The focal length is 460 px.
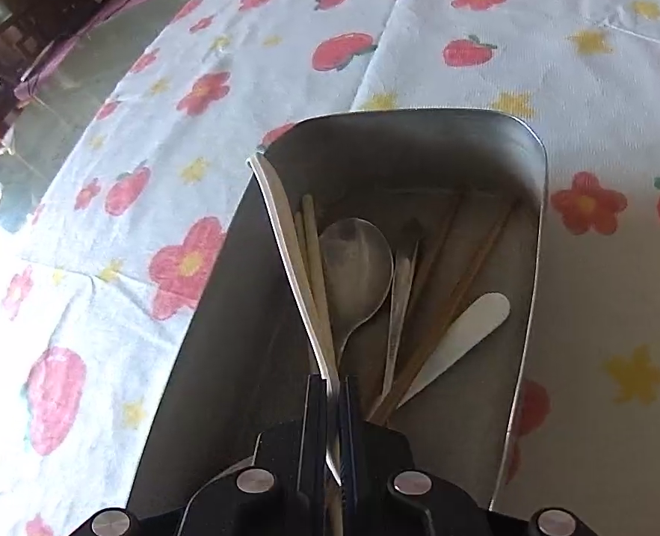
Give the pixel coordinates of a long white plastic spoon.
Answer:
(294,253)

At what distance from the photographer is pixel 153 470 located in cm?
15.2

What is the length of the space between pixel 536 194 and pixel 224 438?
17.1 cm

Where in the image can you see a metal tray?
[522,312]

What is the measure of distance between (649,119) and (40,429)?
0.42 meters

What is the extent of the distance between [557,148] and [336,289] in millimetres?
135

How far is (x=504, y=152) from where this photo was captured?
0.18 meters

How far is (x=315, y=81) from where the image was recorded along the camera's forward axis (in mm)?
313

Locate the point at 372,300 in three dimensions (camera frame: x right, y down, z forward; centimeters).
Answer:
(1.8, 1.4, 19.7)

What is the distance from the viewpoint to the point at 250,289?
20.1 cm

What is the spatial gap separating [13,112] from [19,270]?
1452mm

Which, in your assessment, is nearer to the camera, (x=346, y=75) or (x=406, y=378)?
(x=406, y=378)

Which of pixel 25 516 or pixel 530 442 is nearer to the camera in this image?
pixel 530 442

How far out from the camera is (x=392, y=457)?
0.09 metres

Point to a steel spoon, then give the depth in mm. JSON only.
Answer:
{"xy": [355, 260], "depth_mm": 199}

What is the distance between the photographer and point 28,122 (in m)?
0.60

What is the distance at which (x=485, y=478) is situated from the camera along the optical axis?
0.500 ft

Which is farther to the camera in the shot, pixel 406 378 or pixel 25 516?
pixel 25 516

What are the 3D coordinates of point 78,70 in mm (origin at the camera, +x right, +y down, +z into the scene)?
(-400, -317, 608)

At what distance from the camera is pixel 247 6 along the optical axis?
1.461ft
